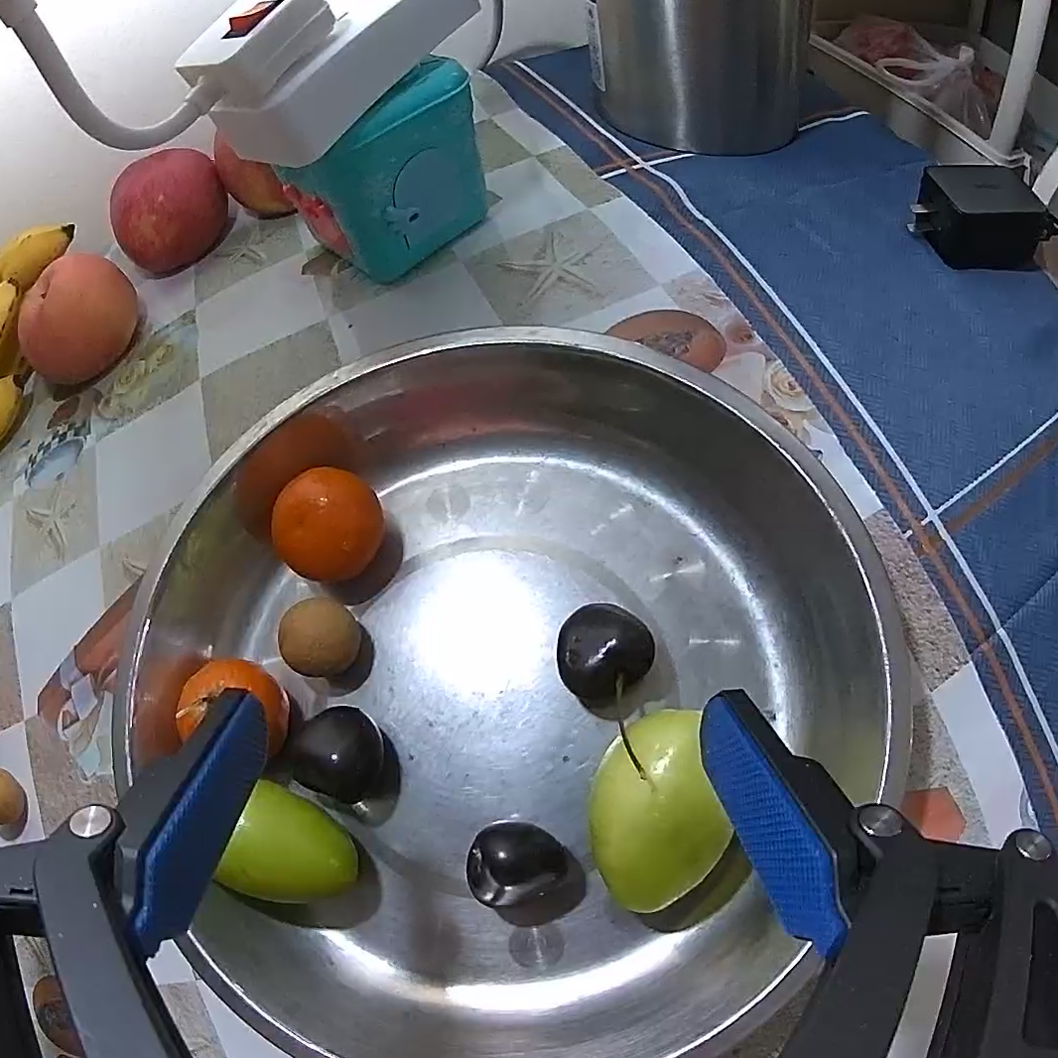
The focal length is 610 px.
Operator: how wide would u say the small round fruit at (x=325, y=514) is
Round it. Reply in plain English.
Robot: About 4 centimeters.
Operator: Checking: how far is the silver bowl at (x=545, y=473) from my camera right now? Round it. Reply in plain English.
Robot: I'd say 21 centimeters.
